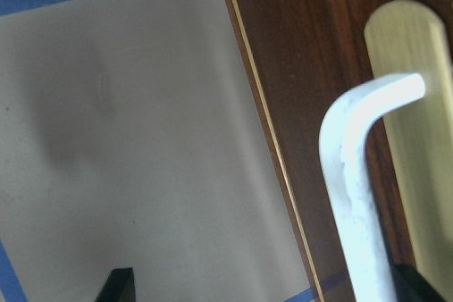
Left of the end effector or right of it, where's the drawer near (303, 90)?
Right, judging by the image.
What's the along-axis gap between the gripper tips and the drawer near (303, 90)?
The drawer near (303, 90) is 2.0 in ahead.
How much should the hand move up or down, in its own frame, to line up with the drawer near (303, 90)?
You'd move 2.8 in up.
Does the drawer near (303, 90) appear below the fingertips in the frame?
No.
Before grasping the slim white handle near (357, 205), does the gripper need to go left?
no
